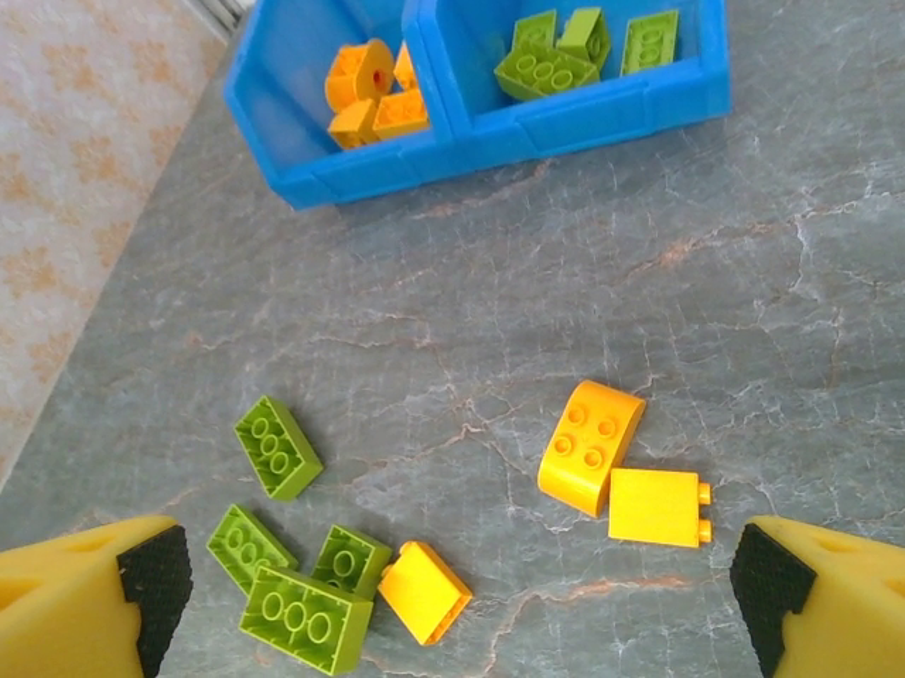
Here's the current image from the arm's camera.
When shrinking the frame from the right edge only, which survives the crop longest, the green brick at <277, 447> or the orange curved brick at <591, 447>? The green brick.
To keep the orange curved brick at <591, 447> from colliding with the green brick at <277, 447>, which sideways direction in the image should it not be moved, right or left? Left.
